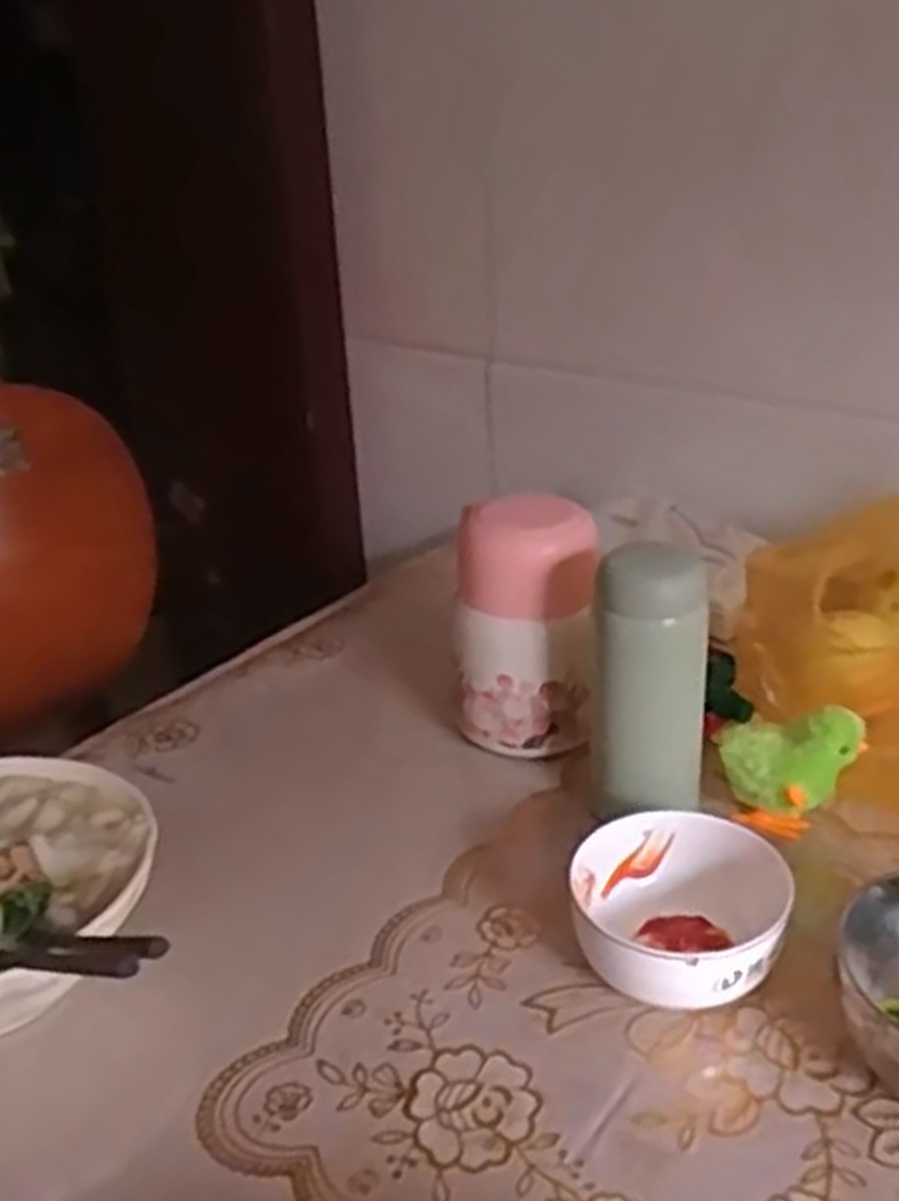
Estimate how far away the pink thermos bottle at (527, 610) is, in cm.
72.2
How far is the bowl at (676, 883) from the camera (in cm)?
57.1
